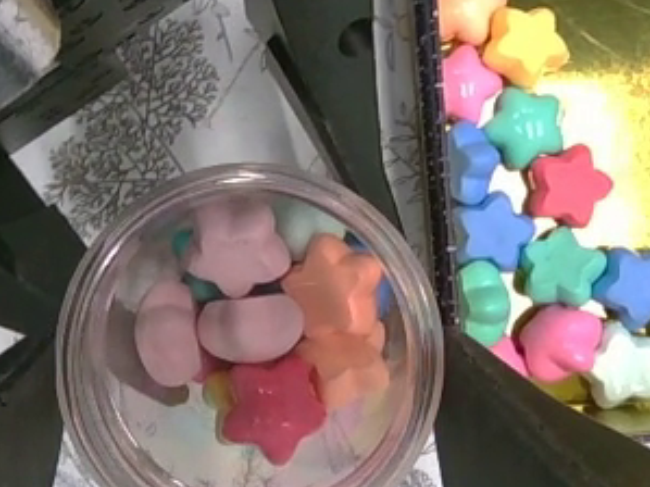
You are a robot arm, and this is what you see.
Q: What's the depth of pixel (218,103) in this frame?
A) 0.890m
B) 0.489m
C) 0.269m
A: C
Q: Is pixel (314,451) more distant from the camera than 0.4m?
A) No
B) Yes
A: A
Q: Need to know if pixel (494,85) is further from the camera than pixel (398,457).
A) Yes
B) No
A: A
